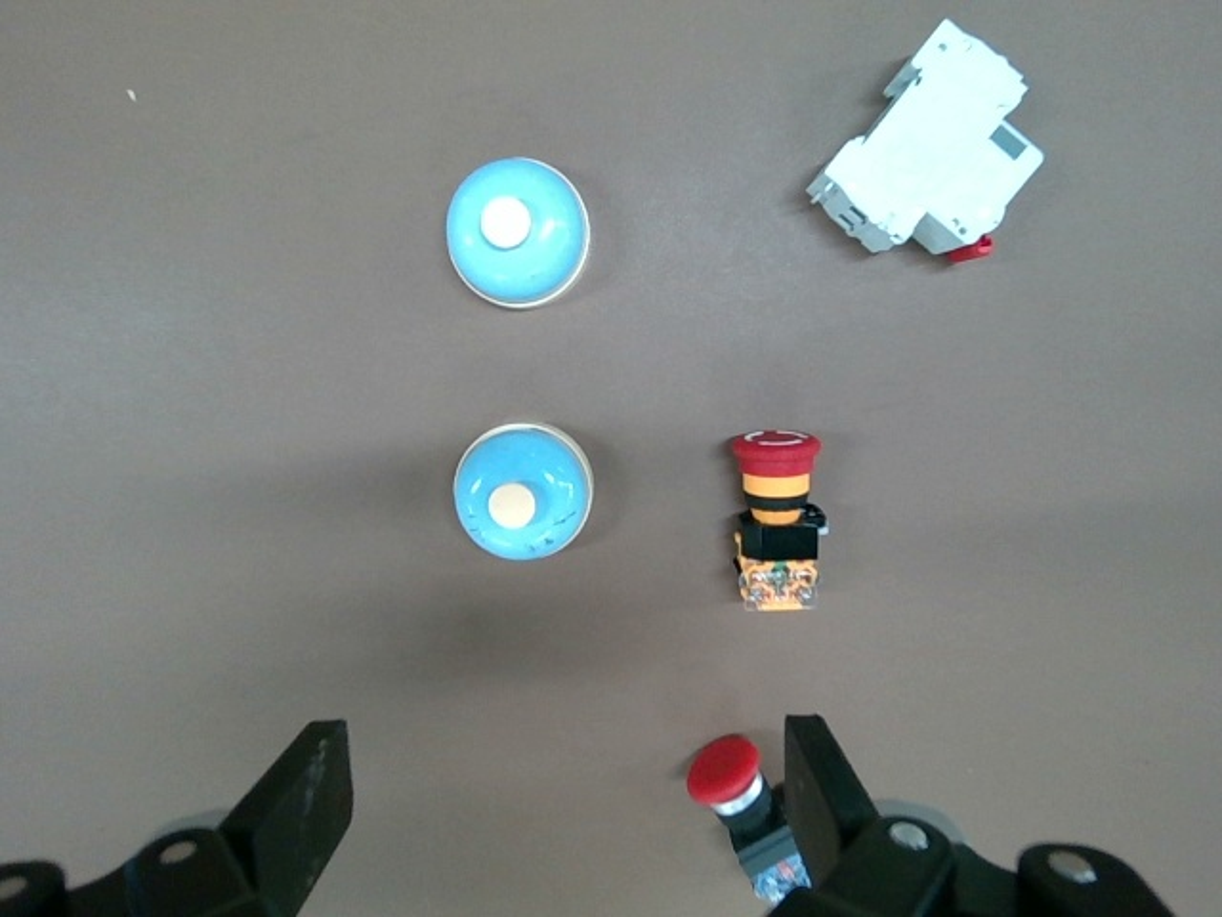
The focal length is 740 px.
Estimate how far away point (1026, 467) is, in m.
0.342
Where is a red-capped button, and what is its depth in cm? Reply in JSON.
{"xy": [722, 772], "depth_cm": 34.7}
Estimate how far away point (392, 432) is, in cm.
34.9
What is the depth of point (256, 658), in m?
0.368
